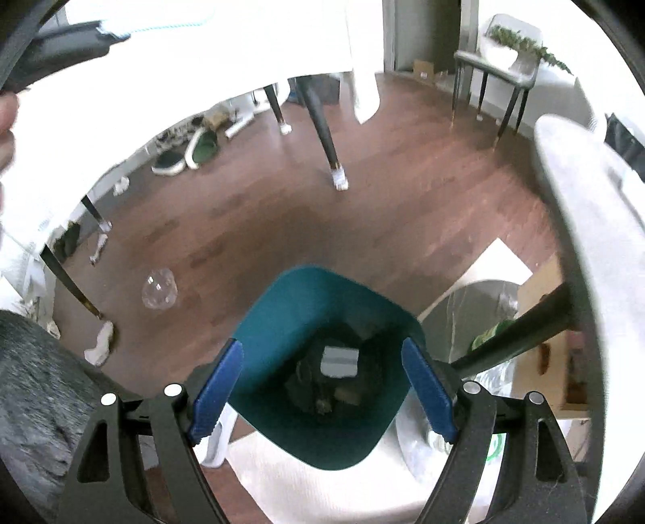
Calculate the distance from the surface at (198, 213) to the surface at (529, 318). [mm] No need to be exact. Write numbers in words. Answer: Nine hundred seventy-four millimetres
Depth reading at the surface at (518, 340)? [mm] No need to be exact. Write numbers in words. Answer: One hundred thirty-nine millimetres
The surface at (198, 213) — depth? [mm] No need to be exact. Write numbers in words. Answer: Eight hundred thirty-nine millimetres
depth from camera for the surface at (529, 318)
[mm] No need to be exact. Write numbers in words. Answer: One hundred twenty-seven millimetres
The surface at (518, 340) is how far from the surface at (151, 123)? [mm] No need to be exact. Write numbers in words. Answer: Six hundred fourteen millimetres
